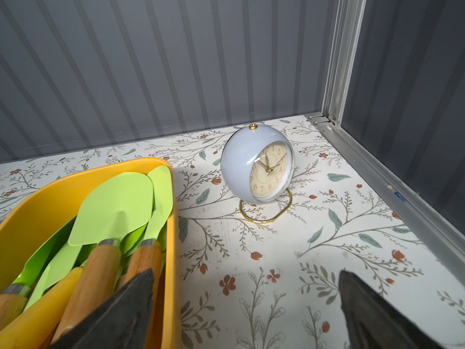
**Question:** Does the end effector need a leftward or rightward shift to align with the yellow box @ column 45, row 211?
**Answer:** Left

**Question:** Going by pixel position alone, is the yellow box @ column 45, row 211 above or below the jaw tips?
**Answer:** Above

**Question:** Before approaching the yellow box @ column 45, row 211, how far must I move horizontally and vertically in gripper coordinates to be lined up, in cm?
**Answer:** 23.3 centimeters to the left / 5.1 centimeters down

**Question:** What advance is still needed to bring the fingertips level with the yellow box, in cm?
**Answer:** 11.6 centimeters

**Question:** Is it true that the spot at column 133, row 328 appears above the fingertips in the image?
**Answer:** No

